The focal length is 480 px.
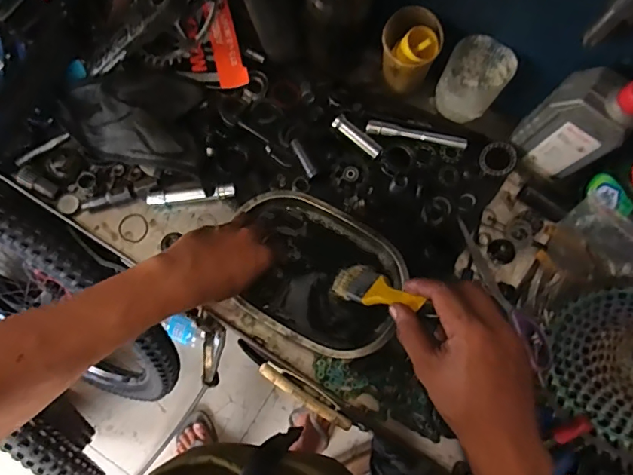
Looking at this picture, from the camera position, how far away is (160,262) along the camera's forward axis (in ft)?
1.340

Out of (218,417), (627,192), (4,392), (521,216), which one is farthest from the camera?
(218,417)

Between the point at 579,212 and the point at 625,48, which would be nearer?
the point at 625,48

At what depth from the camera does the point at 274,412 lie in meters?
1.338

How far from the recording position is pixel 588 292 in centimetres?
56.7

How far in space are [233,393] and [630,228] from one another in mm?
1080

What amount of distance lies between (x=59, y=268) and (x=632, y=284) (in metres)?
0.824

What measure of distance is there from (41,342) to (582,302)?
55.3 centimetres

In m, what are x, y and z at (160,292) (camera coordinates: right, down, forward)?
(-0.134, 0.047, 0.403)

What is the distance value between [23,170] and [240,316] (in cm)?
31.9

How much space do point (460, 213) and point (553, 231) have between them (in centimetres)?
11.2

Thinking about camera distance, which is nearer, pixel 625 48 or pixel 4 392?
pixel 4 392

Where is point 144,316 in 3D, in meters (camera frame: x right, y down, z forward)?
(-0.146, 0.067, 0.398)

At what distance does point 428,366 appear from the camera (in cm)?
37.8

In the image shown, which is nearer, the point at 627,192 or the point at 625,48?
the point at 625,48

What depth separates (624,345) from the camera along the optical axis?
0.508 metres

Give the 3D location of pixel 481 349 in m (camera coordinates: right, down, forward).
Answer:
(0.121, 0.082, 0.356)

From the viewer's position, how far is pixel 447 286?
1.273 feet

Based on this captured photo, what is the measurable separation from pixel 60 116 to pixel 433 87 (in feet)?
1.528

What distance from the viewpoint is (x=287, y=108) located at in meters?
0.616

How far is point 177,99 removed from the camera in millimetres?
593

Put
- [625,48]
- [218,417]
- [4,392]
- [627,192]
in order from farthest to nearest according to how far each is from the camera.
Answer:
1. [218,417]
2. [627,192]
3. [625,48]
4. [4,392]

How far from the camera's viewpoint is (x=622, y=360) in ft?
1.654
